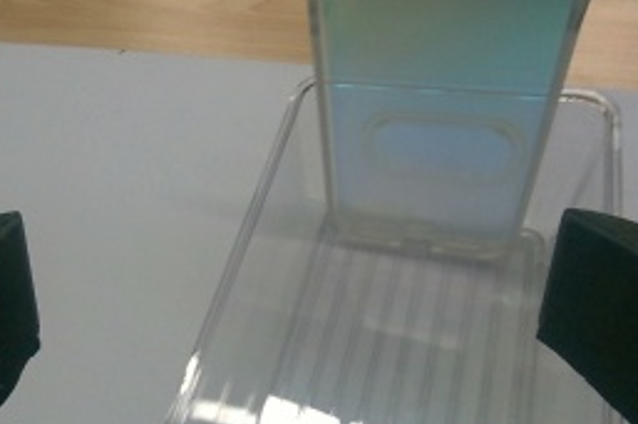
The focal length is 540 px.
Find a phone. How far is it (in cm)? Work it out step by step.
Position in the image: (438, 95)
Edge pixels: (319, 92), (559, 92)
Apparent size = 559 - 319 = 240 px
Physical size ≈ 7.5 cm
Depth = focal length * physical size / apparent size = 540 * 7.5 / 240 = 16.9 cm
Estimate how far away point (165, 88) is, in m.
0.320
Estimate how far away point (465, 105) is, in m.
0.177
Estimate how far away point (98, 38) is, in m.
0.403
